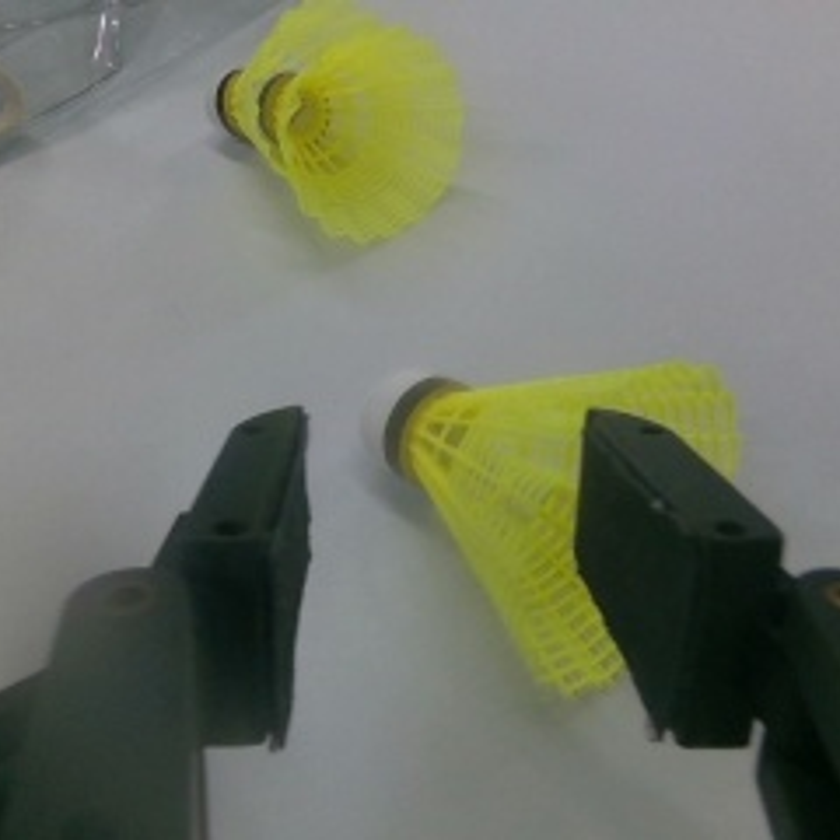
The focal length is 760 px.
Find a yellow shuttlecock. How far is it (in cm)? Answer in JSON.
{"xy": [337, 99], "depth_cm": 27.1}
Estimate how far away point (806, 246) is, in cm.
21.6
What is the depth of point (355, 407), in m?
0.21
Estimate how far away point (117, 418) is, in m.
0.23
